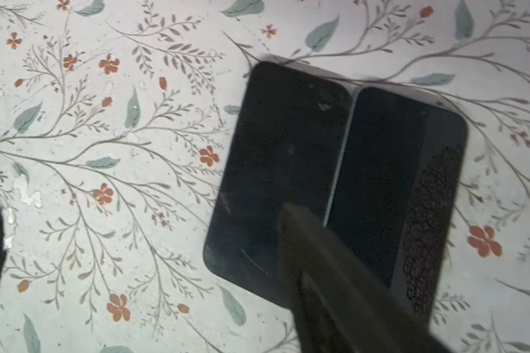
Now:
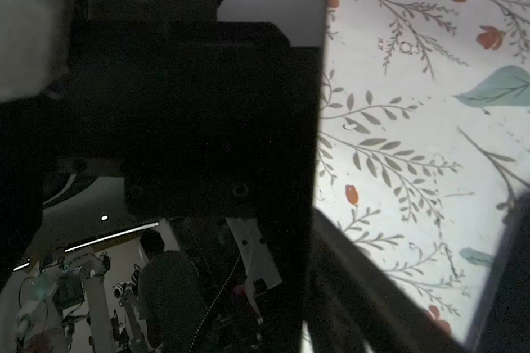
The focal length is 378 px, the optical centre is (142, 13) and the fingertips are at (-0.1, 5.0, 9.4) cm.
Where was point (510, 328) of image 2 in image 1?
[245, 145]
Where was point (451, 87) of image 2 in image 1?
[219, 6]
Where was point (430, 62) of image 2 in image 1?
out of view
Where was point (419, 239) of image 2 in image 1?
[201, 105]
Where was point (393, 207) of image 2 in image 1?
[187, 87]
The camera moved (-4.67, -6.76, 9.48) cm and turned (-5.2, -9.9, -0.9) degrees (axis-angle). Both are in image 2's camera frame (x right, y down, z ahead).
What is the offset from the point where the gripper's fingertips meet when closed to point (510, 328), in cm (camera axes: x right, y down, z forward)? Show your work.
Same point in image 1: (245, 145)
Lens distortion: small
Without the rotation = (245, 145) rotated by (5.2, 9.9, 0.9) degrees = (313, 117)
Disparity in y = 117 - 328 = -211 px
Pixels from centre = 117 - 13 = 104 px
Depth = (focal length × move down - pixels from centre × move ahead) / disparity = (378 × (-6.76) - 104 × 9.48) / (-211) = (-2555.28 - 985.92) / (-211) = -3541.2 / (-211) = 16.8 cm
Right of the camera ≈ 16.4 cm
Down from the camera ≈ 13.2 cm
Offset = (right, down, depth) - fingertips = (16.4, 13.2, 16.8) - (-0.1, 5.0, 9.4) = (16.5, 8.2, 7.4) cm
If I closed now, would that point be between the fingertips? no
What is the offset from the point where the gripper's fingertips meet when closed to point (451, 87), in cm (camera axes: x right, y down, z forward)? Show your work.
Same point in image 1: (219, 6)
Lens distortion: small
Without the rotation = (219, 6) rotated by (5.2, 9.9, 0.9) degrees = (291, -28)
Disparity in x = 291 - 451 = -160 px
Pixels from centre = 291 - 142 = 149 px
Depth = (focal length × move right - pixels from centre × move ahead) / disparity = (378 × (-4.67) - 149 × 9.48) / (-160) = (-1765.26 - 1412.52) / (-160) = -3177.78 / (-160) = 19.9 cm
Right of the camera ≈ 16.3 cm
Down from the camera ≈ 3.7 cm
Offset = (right, down, depth) - fingertips = (16.3, 3.7, 19.9) - (-0.1, 5.0, 9.4) = (16.4, -1.3, 10.5) cm
If I closed now, would that point be between the fingertips? no
